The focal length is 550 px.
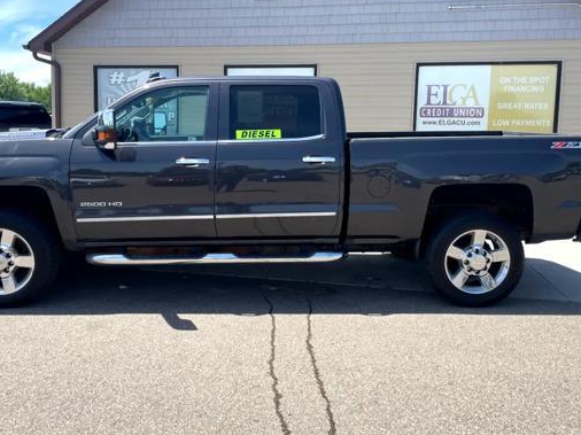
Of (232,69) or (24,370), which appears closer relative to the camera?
(24,370)

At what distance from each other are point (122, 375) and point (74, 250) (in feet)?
5.64

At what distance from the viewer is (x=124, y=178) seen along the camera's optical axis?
4.60 metres

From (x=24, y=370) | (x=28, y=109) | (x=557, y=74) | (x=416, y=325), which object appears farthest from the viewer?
(x=28, y=109)

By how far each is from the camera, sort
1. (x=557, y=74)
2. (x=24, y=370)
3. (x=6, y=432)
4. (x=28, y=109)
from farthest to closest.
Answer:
(x=28, y=109) > (x=557, y=74) > (x=24, y=370) > (x=6, y=432)

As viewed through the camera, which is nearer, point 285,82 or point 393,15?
point 285,82

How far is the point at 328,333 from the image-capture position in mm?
4273

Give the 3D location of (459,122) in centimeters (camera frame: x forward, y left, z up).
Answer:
(1108, -335, 190)

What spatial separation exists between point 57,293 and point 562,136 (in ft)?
15.6

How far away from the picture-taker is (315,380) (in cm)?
349

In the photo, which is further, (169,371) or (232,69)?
(232,69)

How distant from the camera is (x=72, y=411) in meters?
3.03

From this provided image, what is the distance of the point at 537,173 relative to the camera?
4.80 meters

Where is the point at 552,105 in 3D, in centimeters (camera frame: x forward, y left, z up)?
(1077, -501, 216)

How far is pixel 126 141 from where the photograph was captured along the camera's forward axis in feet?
15.3

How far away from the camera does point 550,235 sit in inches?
196

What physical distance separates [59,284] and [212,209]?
6.28 feet

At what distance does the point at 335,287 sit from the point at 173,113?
2298mm

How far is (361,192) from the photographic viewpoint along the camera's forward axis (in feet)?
15.8

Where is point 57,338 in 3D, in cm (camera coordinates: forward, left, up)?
(405, 173, -90)

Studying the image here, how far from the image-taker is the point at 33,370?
138 inches

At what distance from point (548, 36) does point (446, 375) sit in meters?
9.13

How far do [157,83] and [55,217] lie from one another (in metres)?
1.46
